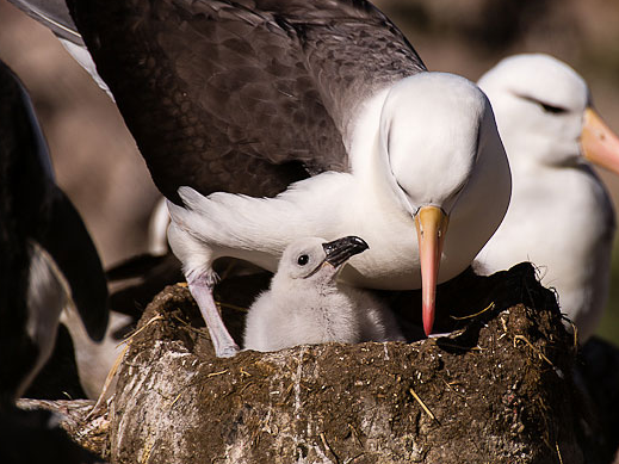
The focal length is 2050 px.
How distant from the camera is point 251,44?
8328 mm

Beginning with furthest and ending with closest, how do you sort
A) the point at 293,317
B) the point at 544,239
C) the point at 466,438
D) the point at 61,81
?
the point at 61,81 → the point at 544,239 → the point at 293,317 → the point at 466,438

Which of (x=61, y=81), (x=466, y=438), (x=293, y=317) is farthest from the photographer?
(x=61, y=81)

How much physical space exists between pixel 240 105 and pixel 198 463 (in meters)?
1.69

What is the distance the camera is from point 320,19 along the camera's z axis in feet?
30.6

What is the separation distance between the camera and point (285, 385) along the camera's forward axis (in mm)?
6938

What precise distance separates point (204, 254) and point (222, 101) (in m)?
0.84

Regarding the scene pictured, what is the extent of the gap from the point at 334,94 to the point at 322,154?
414 mm

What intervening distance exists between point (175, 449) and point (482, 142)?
1528 mm

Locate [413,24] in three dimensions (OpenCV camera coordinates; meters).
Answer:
(1.20, -2.40, 23.68)

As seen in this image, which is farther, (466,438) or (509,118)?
(509,118)

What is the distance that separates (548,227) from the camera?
31.8 ft

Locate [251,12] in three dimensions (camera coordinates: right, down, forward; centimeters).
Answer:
(-25, -92, 862)

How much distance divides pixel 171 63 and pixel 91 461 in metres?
3.08

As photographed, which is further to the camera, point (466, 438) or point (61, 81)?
point (61, 81)

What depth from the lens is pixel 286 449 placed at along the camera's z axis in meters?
6.83

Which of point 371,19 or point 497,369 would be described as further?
point 371,19

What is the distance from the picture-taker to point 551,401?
7.32 meters

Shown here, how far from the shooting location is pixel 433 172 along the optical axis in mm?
6939

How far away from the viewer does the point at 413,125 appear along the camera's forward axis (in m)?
7.06

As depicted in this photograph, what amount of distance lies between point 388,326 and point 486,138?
1577mm

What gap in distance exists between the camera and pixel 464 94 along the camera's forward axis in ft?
23.9

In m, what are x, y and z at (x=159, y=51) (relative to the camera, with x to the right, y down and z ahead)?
(-0.62, -0.74, 8.48)
